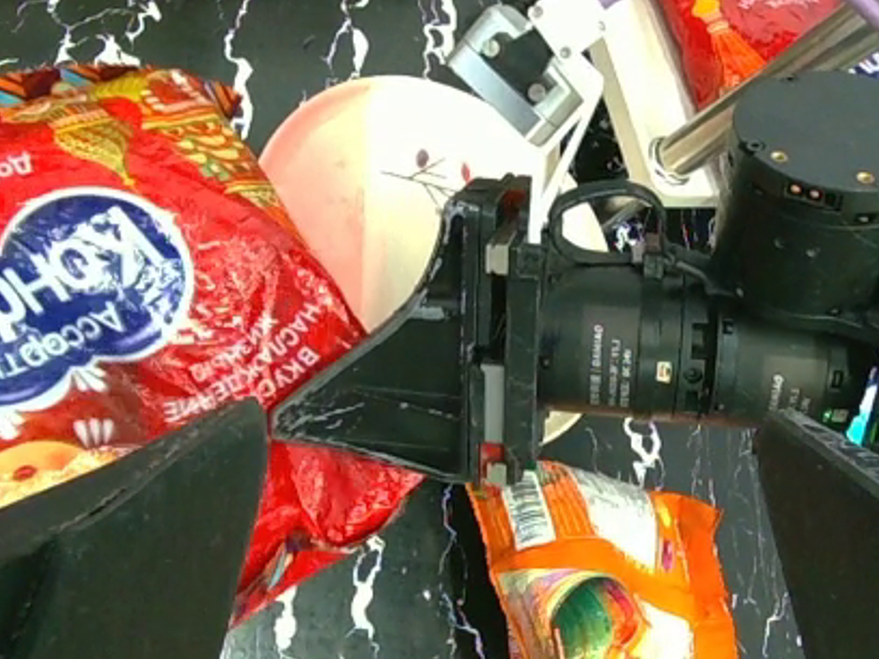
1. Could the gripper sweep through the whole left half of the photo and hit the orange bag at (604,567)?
no
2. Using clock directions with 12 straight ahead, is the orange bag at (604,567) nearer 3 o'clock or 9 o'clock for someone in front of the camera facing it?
9 o'clock
